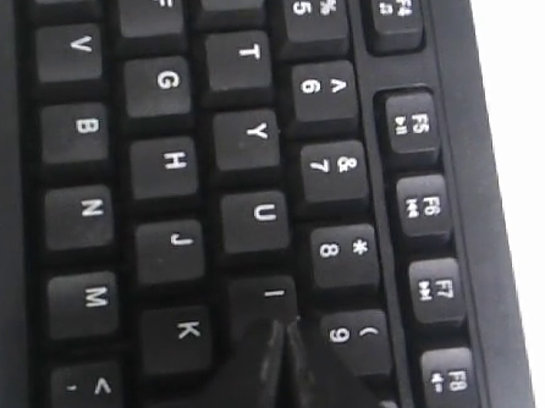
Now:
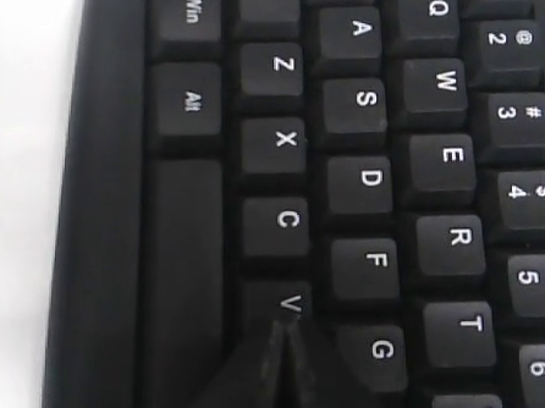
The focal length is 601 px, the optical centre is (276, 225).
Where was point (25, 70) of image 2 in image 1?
out of view
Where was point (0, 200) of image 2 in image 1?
out of view
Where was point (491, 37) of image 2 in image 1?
out of view
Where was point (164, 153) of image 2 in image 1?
out of view
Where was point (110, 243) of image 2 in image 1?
out of view
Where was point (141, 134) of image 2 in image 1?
out of view
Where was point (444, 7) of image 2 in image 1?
out of view
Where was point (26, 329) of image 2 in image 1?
out of view
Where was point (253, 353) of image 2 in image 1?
on the gripper
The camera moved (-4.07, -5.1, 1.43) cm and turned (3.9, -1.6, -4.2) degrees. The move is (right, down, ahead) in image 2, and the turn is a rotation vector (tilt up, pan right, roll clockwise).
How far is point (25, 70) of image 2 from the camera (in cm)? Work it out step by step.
Same point in image 1: out of view, so can't triangulate
Estimated depth ~ 15.8 cm
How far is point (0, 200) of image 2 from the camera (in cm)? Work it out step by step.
Same point in image 1: out of view, so can't triangulate
Estimated depth ~ 14.9 cm
